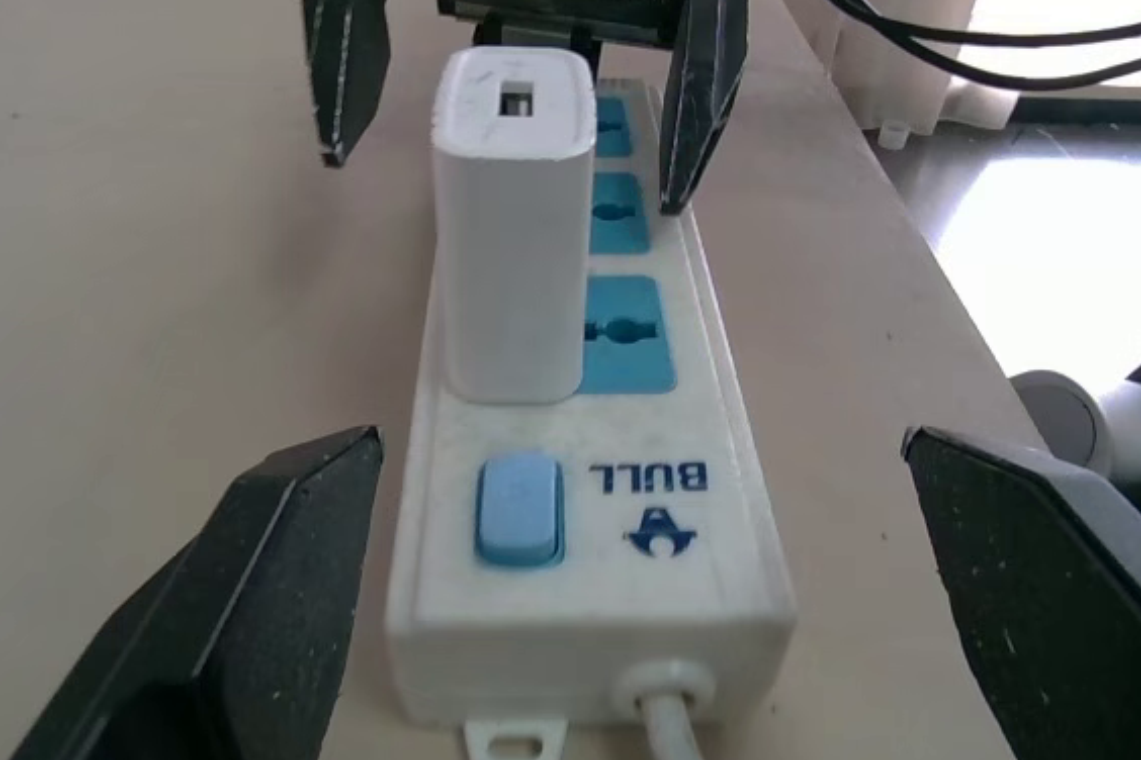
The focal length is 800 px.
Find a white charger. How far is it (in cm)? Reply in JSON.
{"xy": [514, 229], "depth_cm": 11.1}
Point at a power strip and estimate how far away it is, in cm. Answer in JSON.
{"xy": [605, 518], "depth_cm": 11.5}
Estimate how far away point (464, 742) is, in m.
0.122
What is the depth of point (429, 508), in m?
0.116
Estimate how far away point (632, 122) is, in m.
0.198
